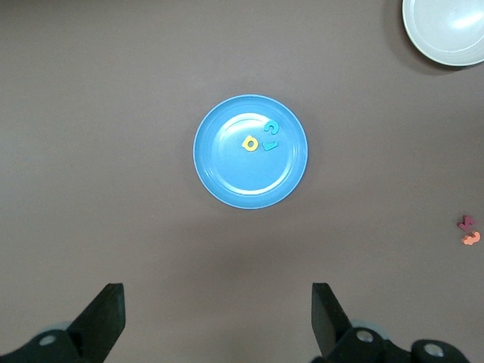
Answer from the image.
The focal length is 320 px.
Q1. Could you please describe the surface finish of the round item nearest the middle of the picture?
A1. Smooth and shiny

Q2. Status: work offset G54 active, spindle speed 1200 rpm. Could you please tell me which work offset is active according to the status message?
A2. G54

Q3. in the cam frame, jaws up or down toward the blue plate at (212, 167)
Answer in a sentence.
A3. In the wrist camera frame, the gripper points at the blue plate at (212, 167) by going up.

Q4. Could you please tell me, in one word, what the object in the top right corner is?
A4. Plate

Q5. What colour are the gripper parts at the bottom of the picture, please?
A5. Black

